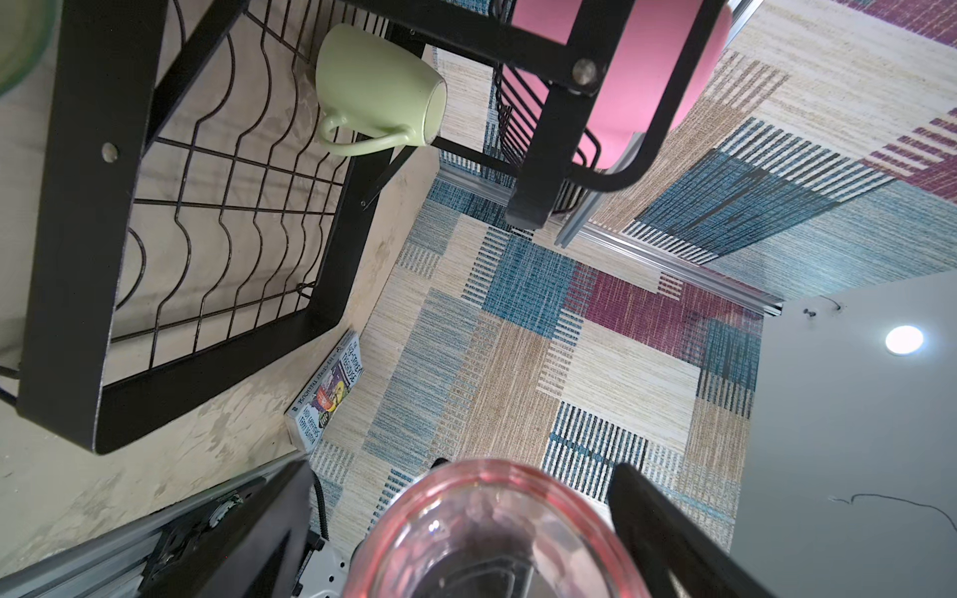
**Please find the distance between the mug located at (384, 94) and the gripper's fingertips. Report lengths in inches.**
roughly 11.7 inches

